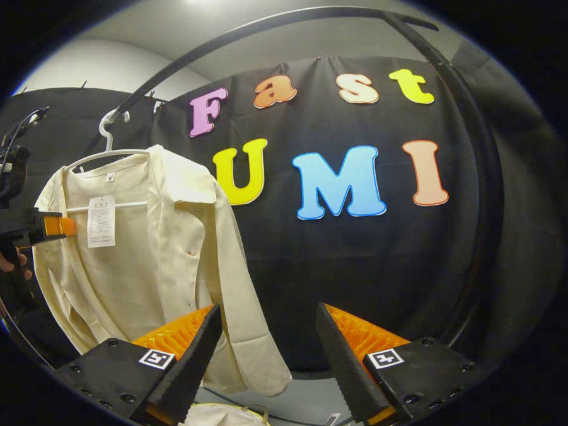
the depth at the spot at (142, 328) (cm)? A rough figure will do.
24 cm

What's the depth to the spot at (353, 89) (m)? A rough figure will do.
0.69 m

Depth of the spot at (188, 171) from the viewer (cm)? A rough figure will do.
25 cm

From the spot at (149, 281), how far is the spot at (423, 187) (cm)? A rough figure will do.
85 cm

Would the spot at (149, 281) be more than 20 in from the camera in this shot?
No

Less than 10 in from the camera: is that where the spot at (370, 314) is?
No

